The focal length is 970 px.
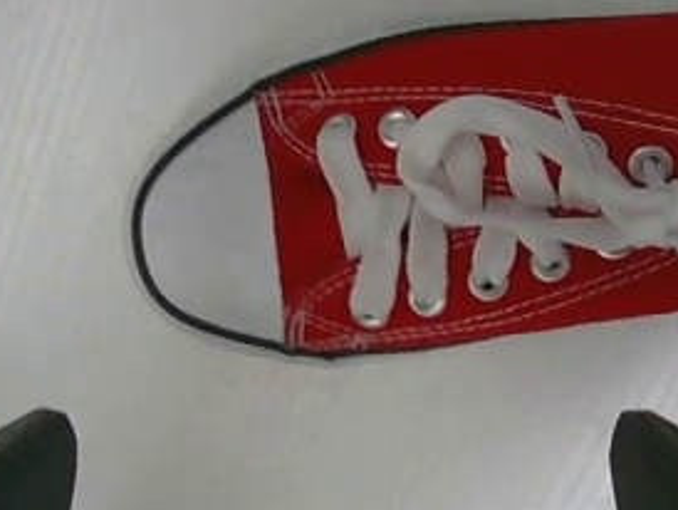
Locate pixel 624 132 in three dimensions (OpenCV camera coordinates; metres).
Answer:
(0.065, -0.028, 0.221)

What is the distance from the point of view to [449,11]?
281mm

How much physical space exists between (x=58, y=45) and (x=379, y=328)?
148 millimetres

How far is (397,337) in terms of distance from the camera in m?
0.25

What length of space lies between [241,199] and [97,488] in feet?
0.37

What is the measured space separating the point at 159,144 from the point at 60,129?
0.04 m

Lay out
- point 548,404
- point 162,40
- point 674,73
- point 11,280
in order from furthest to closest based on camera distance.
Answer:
1. point 11,280
2. point 162,40
3. point 548,404
4. point 674,73

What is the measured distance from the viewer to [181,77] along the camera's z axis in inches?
12.04

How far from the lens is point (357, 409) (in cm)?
30.2

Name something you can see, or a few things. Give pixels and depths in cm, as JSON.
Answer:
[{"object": "single red shoe", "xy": [661, 209], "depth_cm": 21.3}]

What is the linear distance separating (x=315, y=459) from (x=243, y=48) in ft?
0.43

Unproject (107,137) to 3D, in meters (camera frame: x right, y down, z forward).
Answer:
(-0.074, -0.037, 0.315)

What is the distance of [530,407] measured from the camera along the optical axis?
0.29 metres

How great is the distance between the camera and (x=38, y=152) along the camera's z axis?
1.058 feet

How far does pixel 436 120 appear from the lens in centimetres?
23.1

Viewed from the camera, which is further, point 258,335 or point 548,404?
point 258,335

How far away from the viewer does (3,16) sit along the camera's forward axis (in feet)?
1.05

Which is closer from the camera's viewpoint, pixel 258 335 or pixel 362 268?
pixel 362 268
